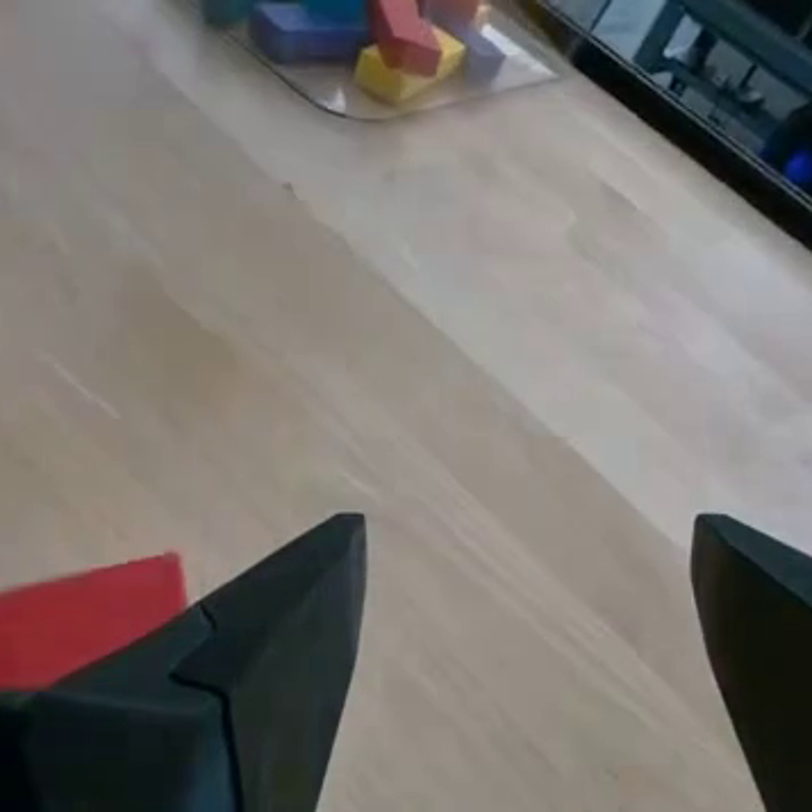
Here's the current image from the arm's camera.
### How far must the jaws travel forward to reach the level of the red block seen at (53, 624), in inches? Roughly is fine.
1 inch

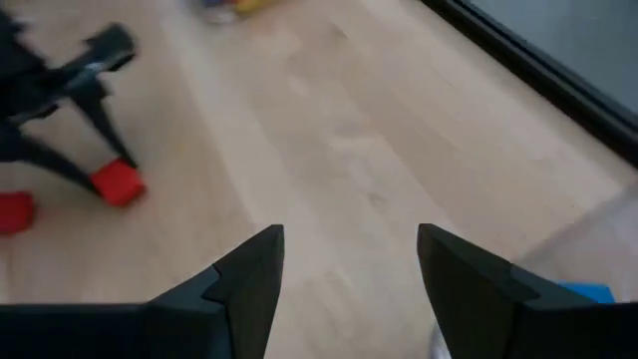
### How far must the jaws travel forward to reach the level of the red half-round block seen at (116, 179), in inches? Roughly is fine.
6 inches

